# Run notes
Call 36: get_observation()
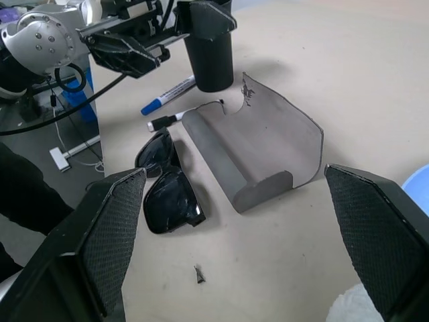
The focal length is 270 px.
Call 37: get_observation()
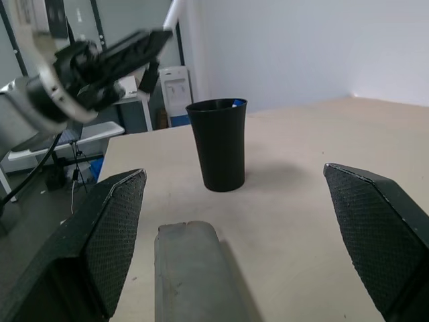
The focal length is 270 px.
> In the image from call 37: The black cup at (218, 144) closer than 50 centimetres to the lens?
Yes.
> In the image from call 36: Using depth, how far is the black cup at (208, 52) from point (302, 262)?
30.0 centimetres.
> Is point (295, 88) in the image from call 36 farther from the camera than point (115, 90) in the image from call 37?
Yes.
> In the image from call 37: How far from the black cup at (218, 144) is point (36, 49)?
21.1 centimetres.
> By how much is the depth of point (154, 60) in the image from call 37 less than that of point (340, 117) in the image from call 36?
6.1 centimetres.
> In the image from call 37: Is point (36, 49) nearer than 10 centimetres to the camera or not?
No.
